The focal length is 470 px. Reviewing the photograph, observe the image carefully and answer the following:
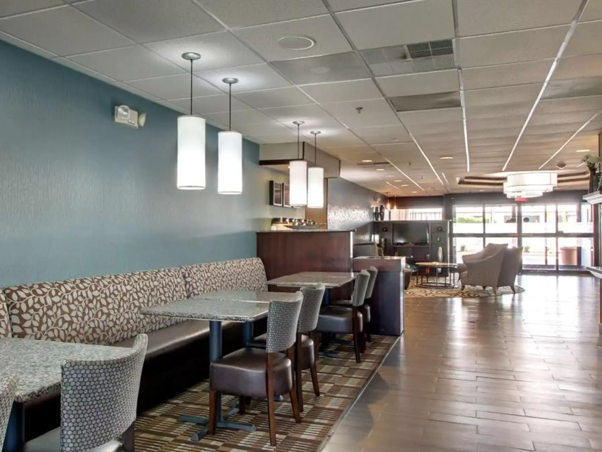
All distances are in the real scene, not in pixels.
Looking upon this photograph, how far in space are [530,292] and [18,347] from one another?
10.6m

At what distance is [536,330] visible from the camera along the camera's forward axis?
6.58 m

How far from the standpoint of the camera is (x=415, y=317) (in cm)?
763

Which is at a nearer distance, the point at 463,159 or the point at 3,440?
the point at 3,440

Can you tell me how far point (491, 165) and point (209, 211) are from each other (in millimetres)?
6212

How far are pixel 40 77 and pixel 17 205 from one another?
100 centimetres

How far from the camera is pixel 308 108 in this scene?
16.8ft

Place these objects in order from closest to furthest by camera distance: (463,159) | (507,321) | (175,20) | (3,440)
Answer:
(3,440)
(175,20)
(507,321)
(463,159)

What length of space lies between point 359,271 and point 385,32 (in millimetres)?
3264

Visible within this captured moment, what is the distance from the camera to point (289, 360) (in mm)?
3368

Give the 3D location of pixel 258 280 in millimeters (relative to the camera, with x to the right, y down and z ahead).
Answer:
(-580, 744, 6489)

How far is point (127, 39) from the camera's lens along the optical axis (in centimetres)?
327

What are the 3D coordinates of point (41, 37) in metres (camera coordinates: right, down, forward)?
(-1.77, -1.29, 3.23)

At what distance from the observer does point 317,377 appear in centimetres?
423

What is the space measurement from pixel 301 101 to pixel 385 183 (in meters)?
8.12

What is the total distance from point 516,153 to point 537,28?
5.31 m

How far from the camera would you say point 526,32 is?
312 cm

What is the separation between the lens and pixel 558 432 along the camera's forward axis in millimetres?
3247

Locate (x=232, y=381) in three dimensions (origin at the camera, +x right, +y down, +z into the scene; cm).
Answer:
(-46, 105, 320)

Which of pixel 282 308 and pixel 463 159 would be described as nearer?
pixel 282 308

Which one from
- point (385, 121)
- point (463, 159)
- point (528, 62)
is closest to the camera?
point (528, 62)

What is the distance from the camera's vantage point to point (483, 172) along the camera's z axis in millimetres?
10580

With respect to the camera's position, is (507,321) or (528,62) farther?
(507,321)
